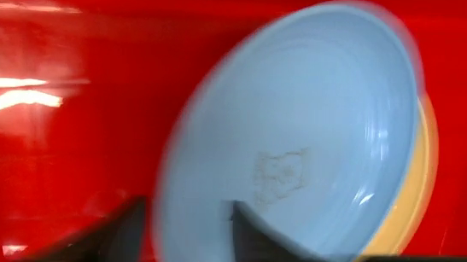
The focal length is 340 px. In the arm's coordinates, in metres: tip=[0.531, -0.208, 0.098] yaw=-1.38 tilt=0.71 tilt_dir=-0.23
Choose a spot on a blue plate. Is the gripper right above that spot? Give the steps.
Blue plate: pixel (298, 130)
Where the gripper would land: (152, 167)
Offset right in the image ≈ 0.092 m
Offset up in the image ≈ 0.023 m
Image right, in the arm's axes = (cos(yaw), sin(yaw)) = (cos(-1.38), sin(-1.38)) = (0.190, -0.982)
Image up, in the arm's axes = (-sin(yaw), cos(yaw)) = (0.982, 0.190)
Move = offset right · image right + offset up · image up = 0.092 · (0.190, -0.982) + 0.023 · (0.982, 0.190) = (0.040, -0.086) m
New position = tip + move = (0.531, -0.208) + (0.040, -0.086) = (0.571, -0.294) m
Distance to move = √(0.040² + (-0.086)²) = 0.095 m
Lined up (within 0.02 m)? 0.095 ≥ 0.02, so no
